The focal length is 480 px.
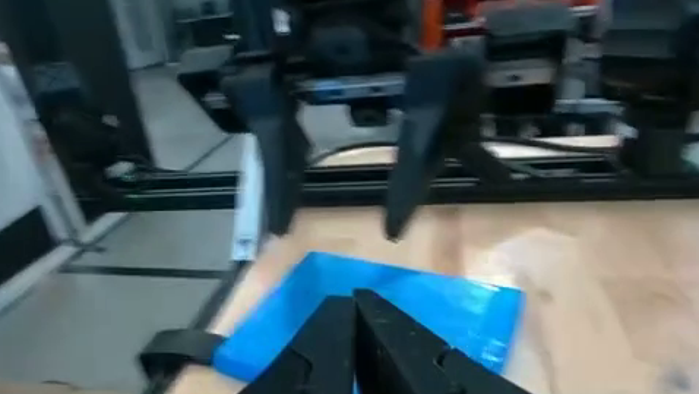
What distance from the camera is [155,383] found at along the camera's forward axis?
0.294 m

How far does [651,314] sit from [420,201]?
0.204 m

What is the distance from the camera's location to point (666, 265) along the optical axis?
0.357 m

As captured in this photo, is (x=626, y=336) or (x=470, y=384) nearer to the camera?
(x=470, y=384)

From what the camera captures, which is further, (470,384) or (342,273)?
(342,273)

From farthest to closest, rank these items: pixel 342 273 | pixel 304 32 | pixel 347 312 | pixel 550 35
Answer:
1. pixel 342 273
2. pixel 304 32
3. pixel 550 35
4. pixel 347 312

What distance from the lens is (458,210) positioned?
1.546 feet

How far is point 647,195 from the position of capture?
17.61 inches

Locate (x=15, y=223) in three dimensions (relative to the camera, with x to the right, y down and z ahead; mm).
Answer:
(-1446, 111, 1903)

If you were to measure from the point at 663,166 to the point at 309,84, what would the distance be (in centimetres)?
36.8

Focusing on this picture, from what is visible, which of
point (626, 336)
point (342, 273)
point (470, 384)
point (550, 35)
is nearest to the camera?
point (470, 384)

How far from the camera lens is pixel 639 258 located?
370 mm

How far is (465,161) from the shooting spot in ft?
1.550

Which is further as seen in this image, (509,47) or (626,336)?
(626,336)

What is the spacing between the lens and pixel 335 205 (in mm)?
506

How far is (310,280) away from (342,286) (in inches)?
1.06

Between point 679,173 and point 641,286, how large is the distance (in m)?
0.169

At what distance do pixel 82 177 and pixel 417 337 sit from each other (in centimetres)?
59.1

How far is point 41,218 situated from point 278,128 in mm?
2282

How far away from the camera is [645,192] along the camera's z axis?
0.447 meters

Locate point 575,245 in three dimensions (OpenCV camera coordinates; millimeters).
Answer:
(180, 39, 395)

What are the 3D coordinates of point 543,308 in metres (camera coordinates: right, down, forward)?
(0.130, 0.075, 0.327)

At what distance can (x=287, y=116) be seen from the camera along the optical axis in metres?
0.230
